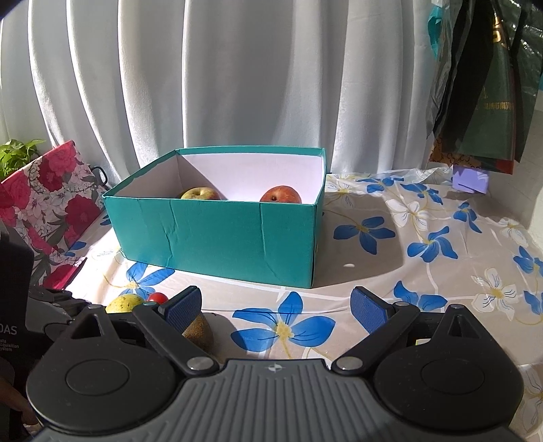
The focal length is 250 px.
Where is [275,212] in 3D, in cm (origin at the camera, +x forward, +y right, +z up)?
(24.3, 0.1, 1.6)

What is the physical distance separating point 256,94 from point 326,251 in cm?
36.5

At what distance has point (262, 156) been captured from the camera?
0.425 meters

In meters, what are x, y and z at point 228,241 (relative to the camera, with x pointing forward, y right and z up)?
(0.274, -0.050, -0.014)

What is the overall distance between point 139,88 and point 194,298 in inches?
20.73

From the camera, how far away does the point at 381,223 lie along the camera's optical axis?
0.401 m

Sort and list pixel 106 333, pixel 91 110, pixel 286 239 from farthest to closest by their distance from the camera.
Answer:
pixel 91 110 > pixel 286 239 > pixel 106 333

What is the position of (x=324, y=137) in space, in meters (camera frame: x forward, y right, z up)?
(0.545, 0.114, 0.208)

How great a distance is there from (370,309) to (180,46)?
0.574 metres

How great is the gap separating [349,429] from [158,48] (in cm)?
61.3

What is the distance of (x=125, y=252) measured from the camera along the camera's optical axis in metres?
0.337

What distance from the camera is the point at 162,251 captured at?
310 millimetres

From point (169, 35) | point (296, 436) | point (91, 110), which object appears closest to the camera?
point (296, 436)

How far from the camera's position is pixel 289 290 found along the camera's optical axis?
0.293 m

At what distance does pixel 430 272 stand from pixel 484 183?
21.1 cm

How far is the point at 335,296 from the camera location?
279 millimetres

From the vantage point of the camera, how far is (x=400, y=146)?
21.10 inches

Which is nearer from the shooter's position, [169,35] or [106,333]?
[106,333]

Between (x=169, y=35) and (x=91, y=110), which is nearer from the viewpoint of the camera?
(x=169, y=35)

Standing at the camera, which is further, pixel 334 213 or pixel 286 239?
pixel 334 213

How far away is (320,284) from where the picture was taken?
0.976 feet

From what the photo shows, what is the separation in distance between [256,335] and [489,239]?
0.438 m

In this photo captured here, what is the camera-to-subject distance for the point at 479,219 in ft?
1.308
